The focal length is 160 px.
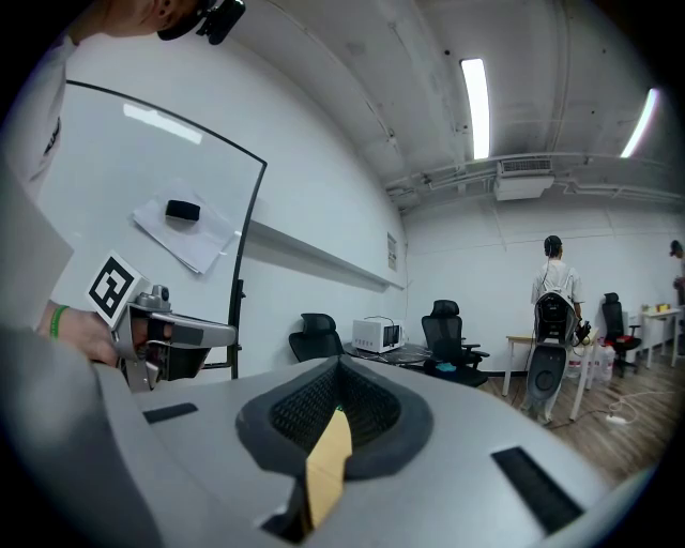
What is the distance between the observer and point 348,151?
1.619m

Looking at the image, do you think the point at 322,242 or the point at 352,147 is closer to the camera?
the point at 322,242

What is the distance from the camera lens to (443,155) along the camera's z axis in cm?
183.3

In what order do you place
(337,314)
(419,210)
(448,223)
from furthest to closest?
1. (419,210)
2. (448,223)
3. (337,314)

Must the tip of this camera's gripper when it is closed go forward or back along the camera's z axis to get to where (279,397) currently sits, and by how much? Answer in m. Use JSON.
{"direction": "back", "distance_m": 0.051}

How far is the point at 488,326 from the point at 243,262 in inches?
122.37

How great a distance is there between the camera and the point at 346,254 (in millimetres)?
1386

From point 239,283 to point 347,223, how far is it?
3.693 feet

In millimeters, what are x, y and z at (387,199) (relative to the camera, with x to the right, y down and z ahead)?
(778, -1313, 2527)

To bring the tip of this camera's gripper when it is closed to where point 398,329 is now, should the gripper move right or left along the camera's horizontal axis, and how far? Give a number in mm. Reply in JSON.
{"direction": "right", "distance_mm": 514}

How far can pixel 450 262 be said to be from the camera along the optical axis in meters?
2.462

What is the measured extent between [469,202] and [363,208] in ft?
7.397

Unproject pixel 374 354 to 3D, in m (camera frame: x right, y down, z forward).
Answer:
(0.244, 0.592, 1.148)

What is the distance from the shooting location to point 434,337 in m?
1.573

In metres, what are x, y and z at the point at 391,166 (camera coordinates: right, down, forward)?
(0.734, -1.653, 2.082)

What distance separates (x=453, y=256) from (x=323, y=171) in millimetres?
2454

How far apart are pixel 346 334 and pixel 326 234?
0.963m

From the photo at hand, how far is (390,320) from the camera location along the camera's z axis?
1.289 m

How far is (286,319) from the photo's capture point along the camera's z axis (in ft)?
3.391

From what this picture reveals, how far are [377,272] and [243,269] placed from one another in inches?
56.17

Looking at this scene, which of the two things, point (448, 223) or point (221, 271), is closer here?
point (221, 271)

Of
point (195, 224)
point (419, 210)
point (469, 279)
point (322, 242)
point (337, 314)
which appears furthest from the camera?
point (419, 210)

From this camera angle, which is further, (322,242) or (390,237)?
(390,237)

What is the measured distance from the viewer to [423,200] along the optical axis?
2842mm

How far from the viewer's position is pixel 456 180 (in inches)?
81.04

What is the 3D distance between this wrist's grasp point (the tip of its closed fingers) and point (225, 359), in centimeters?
60.4

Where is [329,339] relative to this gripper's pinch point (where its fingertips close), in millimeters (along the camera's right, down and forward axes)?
(-90, 419, 1060)
